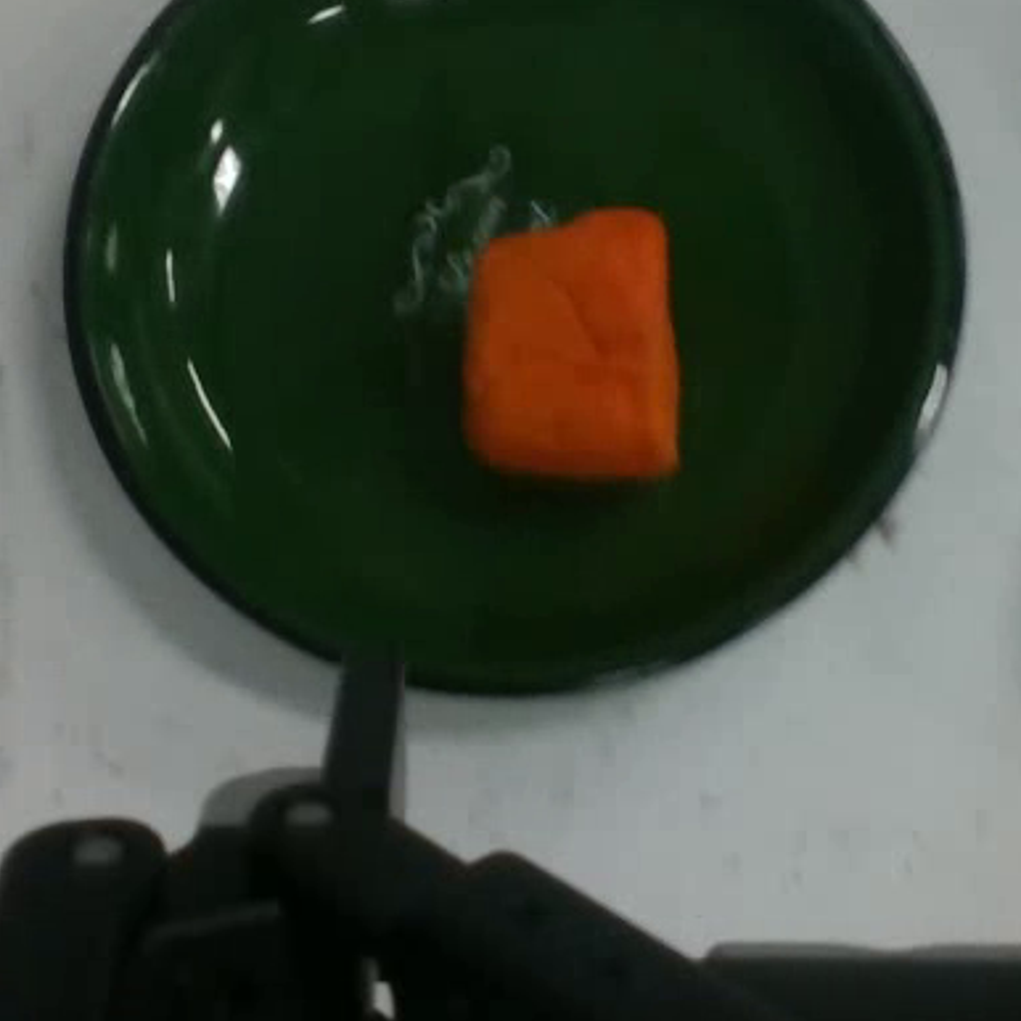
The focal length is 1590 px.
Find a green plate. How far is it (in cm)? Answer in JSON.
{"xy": [591, 17], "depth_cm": 44.0}
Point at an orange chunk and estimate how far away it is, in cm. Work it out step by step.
Position in the image: (570, 316)
Edges: (571, 223), (571, 477)
Apparent size = 477 − 223 = 254 px
Actual size ≈ 6.0 cm
Distance = focal length × actual size / apparent size = 1590 × 6.0 / 254 = 37.6 cm
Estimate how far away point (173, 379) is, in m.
0.410
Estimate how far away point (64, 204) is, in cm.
44.0
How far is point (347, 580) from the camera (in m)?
0.392
